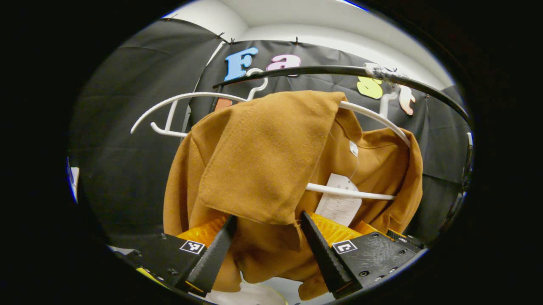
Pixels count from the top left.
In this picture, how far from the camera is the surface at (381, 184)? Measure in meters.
around 0.134 m
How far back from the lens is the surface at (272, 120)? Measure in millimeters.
around 81 mm
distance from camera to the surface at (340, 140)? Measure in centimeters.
around 12.5 cm
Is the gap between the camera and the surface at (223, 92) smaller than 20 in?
no
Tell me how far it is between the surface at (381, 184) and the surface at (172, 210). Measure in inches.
around 9.5 in
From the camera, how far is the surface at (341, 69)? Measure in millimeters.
around 126 mm
